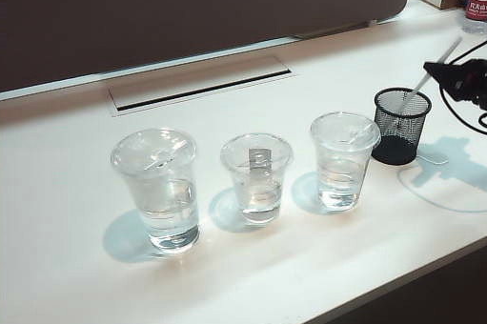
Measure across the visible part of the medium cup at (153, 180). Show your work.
Actual size ≈ 15.5 cm
Opposite edges: (151, 129), (157, 247)
Size in the image = √((157 − 151)² + (247 − 129)²) = 118 px
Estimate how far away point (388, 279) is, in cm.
56.1
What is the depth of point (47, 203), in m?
0.646
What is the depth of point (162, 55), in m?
0.948
